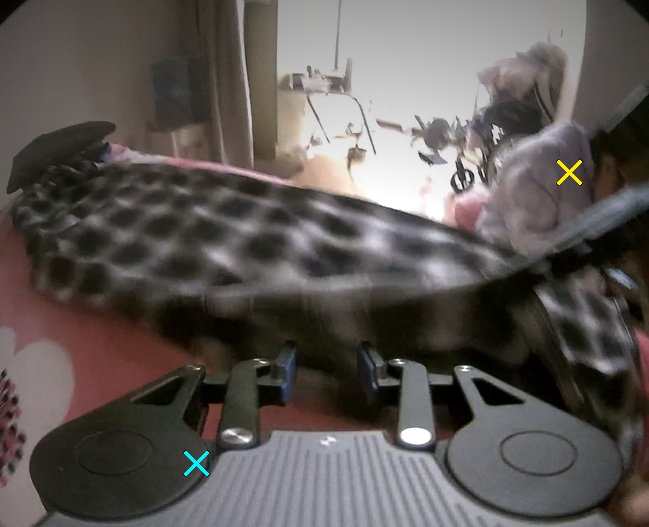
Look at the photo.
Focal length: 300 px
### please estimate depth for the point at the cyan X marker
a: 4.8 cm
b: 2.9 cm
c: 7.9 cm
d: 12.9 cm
a

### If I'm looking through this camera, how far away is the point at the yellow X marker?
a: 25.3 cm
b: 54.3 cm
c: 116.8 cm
b

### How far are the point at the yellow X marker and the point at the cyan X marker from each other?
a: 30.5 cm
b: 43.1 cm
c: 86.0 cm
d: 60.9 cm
c

